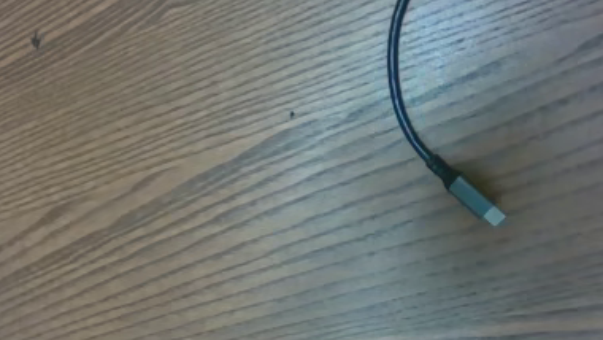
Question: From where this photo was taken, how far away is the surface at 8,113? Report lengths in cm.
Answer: Around 32.5 cm.

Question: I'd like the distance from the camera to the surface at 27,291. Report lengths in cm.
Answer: Around 33.9 cm.

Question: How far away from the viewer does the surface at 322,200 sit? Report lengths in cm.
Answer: Around 27.5 cm.

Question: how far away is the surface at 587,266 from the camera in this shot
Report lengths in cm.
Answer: Around 24.4 cm.

